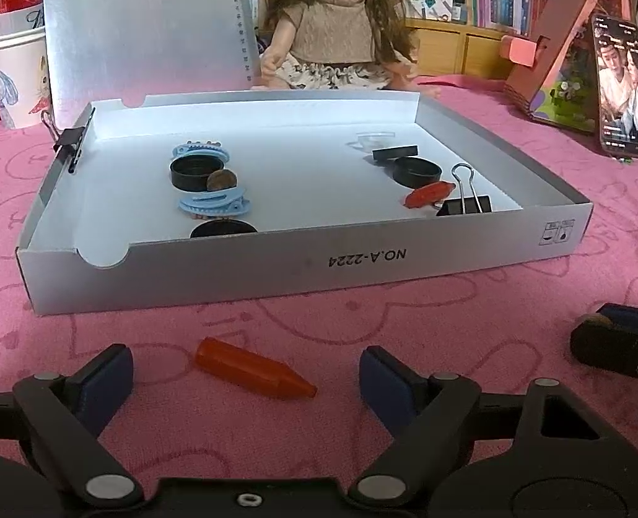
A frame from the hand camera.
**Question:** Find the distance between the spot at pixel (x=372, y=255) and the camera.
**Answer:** 205 mm

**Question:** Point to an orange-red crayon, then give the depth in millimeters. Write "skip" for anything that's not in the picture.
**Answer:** (x=254, y=377), 158 mm

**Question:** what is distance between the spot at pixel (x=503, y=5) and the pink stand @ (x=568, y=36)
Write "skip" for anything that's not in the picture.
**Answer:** 267 mm

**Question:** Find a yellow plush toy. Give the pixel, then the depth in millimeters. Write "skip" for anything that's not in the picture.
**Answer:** skip

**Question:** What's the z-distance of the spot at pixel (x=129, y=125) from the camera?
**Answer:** 346 mm

